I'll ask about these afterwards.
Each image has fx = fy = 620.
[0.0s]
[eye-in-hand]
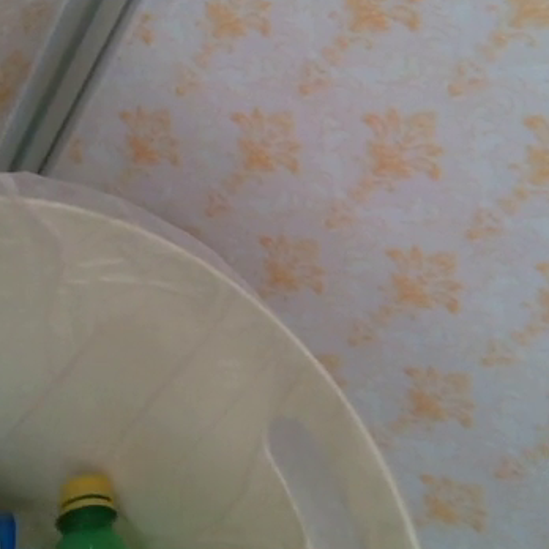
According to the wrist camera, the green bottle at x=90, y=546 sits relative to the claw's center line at 216 mm down.
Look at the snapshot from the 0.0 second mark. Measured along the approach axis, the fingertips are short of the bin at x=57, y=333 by 178 mm.
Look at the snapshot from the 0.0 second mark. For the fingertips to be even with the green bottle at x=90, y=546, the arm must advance 135 mm.
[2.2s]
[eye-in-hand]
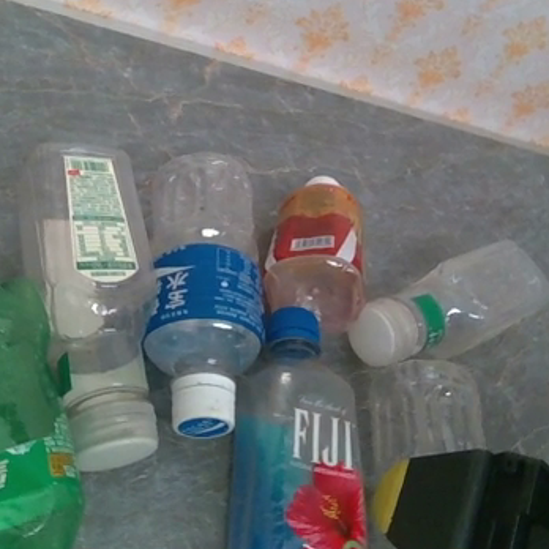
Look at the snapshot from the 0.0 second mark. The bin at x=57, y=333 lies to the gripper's left.
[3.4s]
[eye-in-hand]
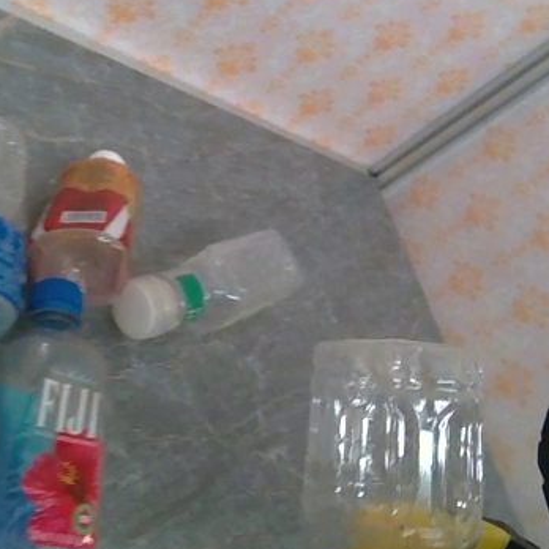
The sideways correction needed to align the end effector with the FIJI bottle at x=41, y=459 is 92 mm to the left.
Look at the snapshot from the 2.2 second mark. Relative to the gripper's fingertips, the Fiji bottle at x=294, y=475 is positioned 22 mm to the right, 156 mm down and 128 mm forward.
